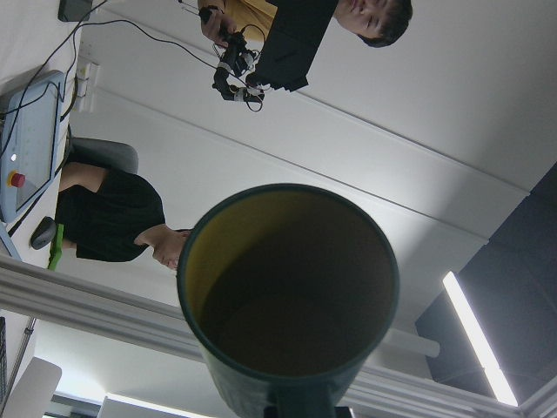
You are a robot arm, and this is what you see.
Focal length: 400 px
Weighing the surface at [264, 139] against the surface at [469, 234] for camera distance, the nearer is the surface at [264, 139].
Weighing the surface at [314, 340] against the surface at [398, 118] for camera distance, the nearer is the surface at [314, 340].
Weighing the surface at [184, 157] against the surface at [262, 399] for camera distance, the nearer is the surface at [262, 399].
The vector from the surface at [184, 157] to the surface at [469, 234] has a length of 6.9 ft.
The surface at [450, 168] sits 8.7 ft from the camera.
